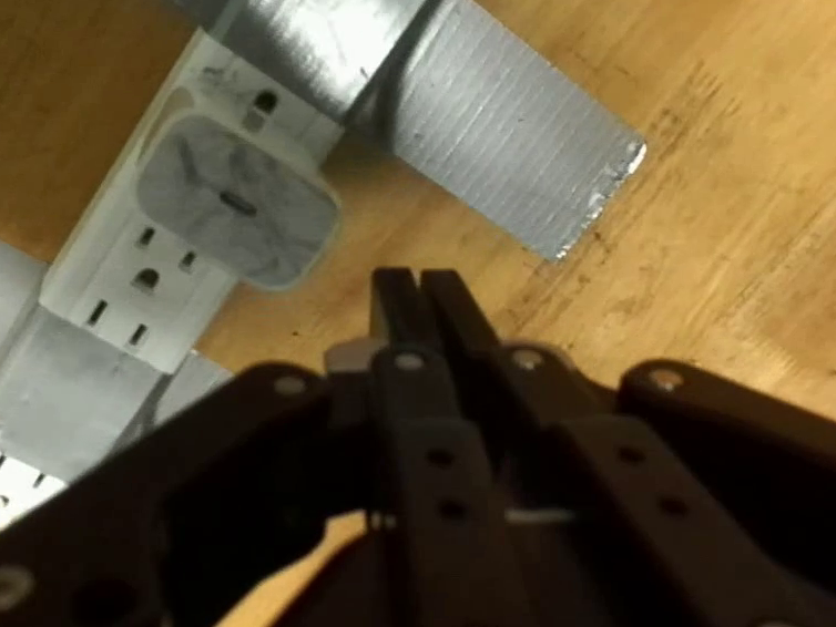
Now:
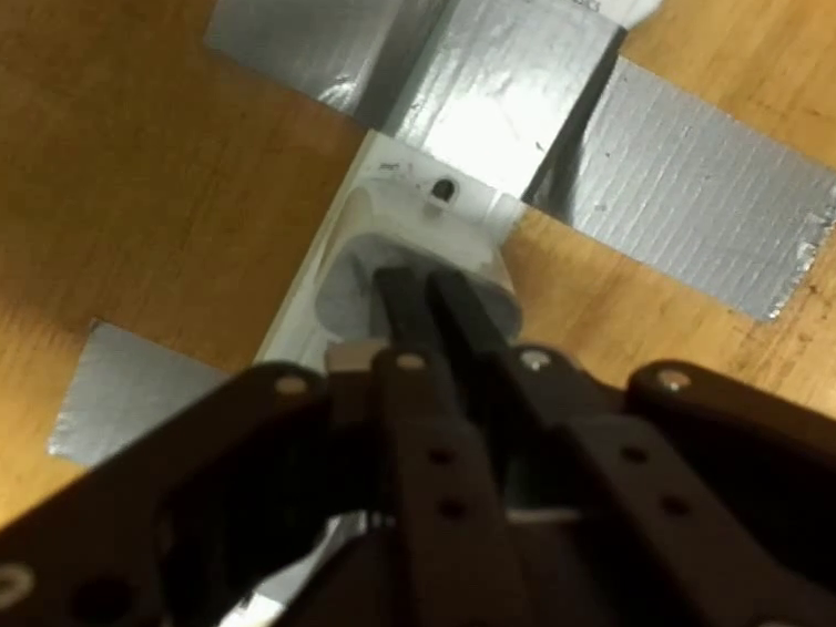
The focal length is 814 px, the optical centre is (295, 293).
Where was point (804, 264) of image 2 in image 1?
[593, 212]
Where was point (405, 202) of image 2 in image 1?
[229, 108]
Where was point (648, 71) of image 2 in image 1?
[480, 7]
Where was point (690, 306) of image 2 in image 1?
[488, 239]
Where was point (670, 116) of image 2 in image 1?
[495, 55]
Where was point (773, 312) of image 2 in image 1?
[560, 253]
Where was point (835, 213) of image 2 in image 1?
[627, 168]
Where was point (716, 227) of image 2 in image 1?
[522, 169]
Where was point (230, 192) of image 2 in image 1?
[46, 69]
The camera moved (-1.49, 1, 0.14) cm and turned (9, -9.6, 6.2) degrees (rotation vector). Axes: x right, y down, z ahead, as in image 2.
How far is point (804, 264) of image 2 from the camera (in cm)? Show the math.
In image 1: (593, 212)
Lens distortion: small
Corrected for the turn = (593, 212) rotated by (-9, 9.6, -6.2) degrees = (752, 297)
Shift in x = 752 − 804 = -52 px
Pixels from centre = 752 − 295 = 457 px
Depth = (focal length × move right − pixels from centre × move ahead) ÷ shift = (814 × (-1.49) − 457 × 0.14) ÷ (-52) = (-1212.86 − 63.98) ÷ (-52) = -1276.84 ÷ (-52) = 24.6 cm
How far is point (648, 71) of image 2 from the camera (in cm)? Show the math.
In image 1: (480, 7)
Lens distortion: small
Corrected for the turn = (480, 7) rotated by (-9, 9.6, -6.2) degrees = (593, 108)
Shift in x = 593 − 648 = -55 px
Pixels from centre = 593 − 295 = 298 px
Depth = (focal length × move right − pixels from centre × move ahead) ÷ shift = (814 × (-1.49) − 298 × 0.14) ÷ (-55) = (-1212.86 − 41.72) ÷ (-55) = -1254.58 ÷ (-55) = 22.8 cm
